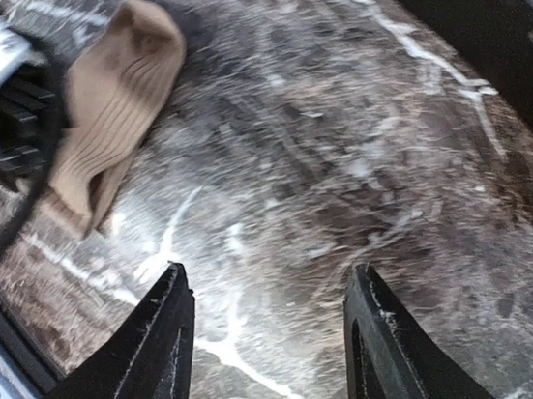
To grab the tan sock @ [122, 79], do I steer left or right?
That's left.
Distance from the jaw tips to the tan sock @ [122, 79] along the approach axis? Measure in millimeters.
140 millimeters or so.
